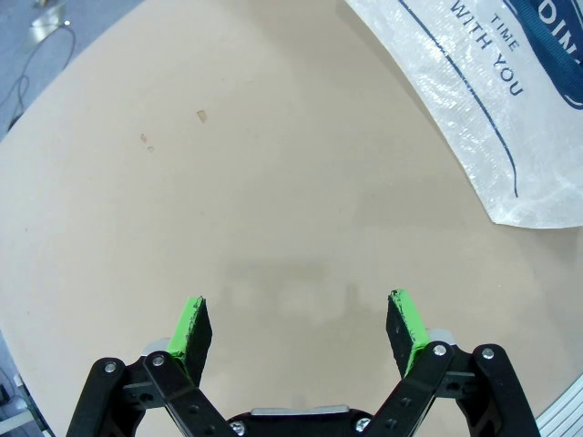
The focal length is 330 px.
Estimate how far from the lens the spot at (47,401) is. 27cm
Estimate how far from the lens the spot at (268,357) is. 25cm
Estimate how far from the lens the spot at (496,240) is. 23cm
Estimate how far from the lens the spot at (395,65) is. 25cm
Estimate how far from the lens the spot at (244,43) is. 27cm
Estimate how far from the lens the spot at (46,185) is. 29cm
